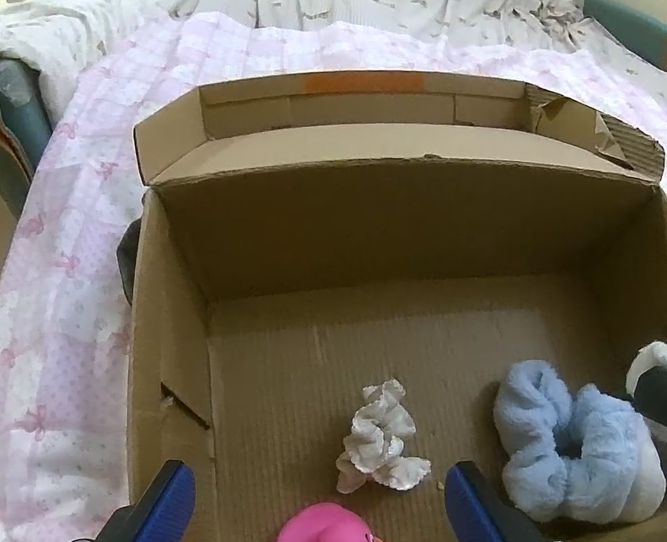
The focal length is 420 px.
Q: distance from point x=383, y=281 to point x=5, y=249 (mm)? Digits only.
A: 823
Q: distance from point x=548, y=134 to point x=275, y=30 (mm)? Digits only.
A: 640
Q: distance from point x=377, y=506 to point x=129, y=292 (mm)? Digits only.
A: 207
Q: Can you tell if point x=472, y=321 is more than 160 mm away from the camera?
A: yes
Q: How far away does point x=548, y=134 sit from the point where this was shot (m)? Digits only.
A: 0.319
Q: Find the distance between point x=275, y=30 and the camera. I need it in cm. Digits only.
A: 75.0
